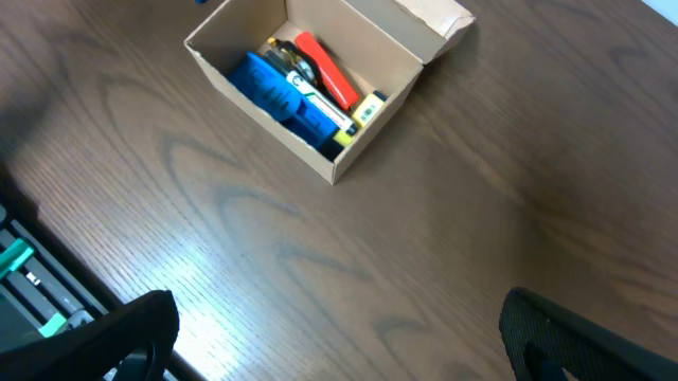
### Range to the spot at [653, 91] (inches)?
18

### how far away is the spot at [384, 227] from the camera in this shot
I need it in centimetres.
40

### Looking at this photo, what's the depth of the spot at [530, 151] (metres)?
0.43

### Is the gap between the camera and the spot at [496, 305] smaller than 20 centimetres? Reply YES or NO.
NO.

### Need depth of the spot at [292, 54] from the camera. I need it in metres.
0.40

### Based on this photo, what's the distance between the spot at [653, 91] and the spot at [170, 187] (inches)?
25

